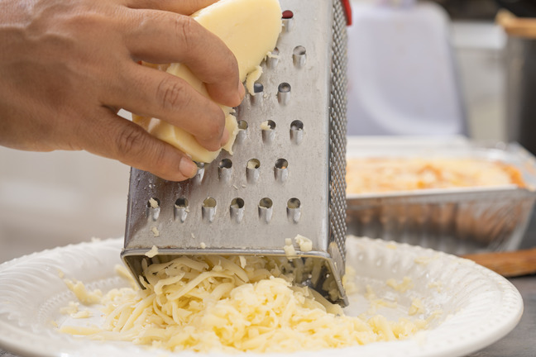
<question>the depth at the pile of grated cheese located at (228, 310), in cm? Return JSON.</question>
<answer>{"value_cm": 43.7}</answer>
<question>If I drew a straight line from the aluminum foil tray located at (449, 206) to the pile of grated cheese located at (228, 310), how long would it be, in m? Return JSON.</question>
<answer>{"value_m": 0.264}</answer>
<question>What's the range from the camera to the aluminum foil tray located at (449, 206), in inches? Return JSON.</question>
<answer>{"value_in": 26.1}</answer>
